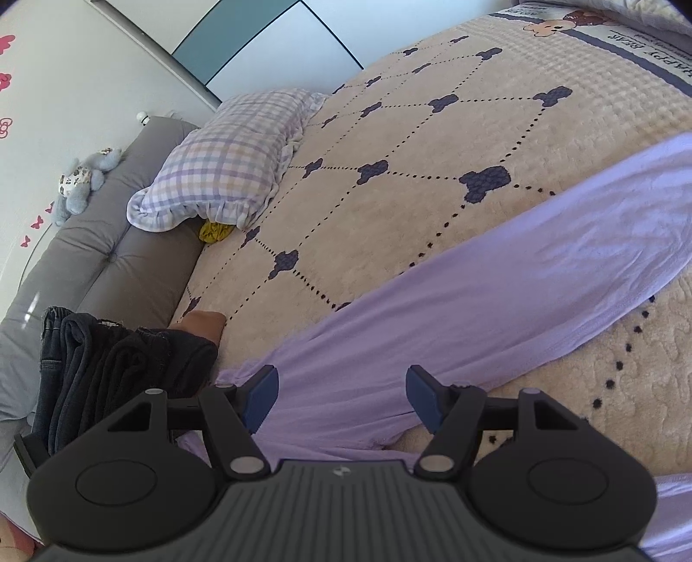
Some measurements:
pixel 264,309 z distance from camera:
17.5 inches
estimated depth of pixel 145,349:
14.0 inches
distance from camera to pixel 547,389:
6.6 inches
